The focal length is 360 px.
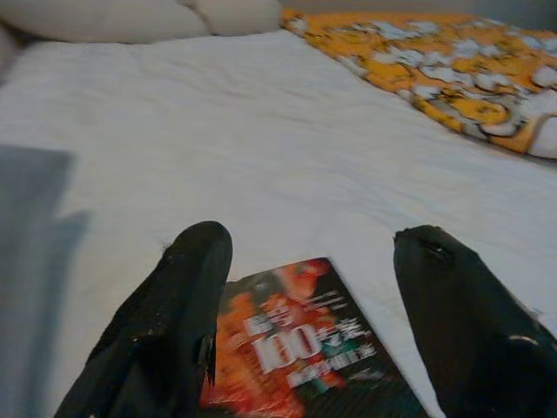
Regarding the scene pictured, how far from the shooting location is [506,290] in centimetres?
6.8

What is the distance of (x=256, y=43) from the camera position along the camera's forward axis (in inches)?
35.83

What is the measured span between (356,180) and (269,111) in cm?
23.0

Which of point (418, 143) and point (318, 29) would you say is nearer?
point (418, 143)

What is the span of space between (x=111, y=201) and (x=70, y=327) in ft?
0.52

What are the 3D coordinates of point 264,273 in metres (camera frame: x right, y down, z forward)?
(-0.016, 0.053, 0.303)

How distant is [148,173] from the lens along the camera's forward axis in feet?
1.42

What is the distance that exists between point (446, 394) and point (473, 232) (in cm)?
35.7

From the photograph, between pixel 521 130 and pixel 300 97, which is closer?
pixel 521 130

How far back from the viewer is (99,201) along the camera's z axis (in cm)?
38.3

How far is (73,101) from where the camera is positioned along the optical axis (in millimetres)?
586

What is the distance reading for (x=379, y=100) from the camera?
0.67m

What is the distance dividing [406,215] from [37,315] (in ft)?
1.17

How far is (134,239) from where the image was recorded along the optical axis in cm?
34.1

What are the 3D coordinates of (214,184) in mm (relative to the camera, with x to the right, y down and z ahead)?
(-82, -32, 425)

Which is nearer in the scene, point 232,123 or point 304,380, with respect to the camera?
point 304,380

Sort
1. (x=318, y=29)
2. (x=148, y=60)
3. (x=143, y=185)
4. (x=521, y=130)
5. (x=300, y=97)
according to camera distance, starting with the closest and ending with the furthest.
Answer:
(x=143, y=185), (x=521, y=130), (x=300, y=97), (x=148, y=60), (x=318, y=29)

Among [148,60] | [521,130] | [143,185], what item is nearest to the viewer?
[143,185]

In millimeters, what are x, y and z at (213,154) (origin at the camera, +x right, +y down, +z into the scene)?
(-94, -76, 478)

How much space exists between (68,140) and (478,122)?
2.031ft

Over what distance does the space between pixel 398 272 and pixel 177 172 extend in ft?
1.25

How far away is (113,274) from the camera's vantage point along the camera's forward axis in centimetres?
30.6

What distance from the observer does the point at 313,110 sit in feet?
2.02
